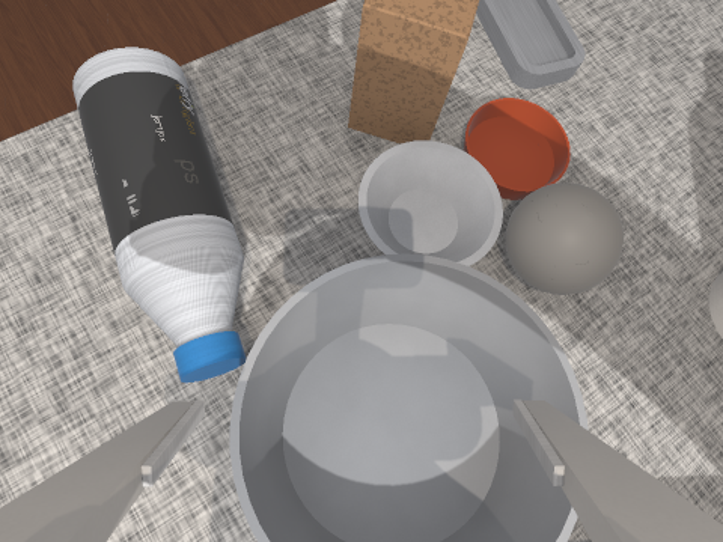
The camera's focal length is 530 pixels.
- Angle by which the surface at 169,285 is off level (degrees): 29
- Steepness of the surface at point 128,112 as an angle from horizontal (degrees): 3
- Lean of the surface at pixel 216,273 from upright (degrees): 44
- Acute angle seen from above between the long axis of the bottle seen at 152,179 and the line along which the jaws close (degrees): 69
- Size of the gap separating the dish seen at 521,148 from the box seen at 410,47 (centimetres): 1.9
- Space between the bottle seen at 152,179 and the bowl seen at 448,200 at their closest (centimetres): 6.3
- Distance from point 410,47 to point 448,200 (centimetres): 9.3
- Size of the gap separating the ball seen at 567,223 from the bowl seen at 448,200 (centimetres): 0.3
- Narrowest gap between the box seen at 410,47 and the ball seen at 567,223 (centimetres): 6.5
